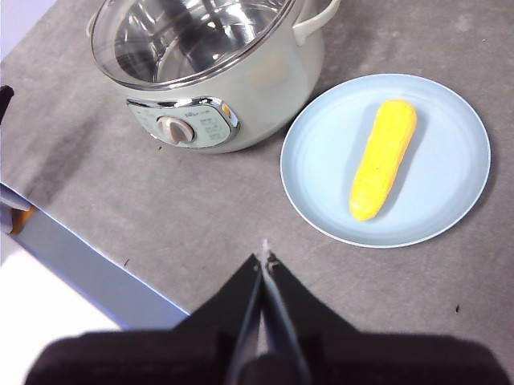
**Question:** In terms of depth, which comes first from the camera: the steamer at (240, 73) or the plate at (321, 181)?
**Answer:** The steamer.

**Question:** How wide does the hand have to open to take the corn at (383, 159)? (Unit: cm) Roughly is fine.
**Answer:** Approx. 4 cm.

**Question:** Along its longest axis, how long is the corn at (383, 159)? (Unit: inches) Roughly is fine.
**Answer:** Approx. 5 in.

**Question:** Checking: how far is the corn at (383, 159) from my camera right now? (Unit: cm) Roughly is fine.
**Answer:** Approx. 35 cm.

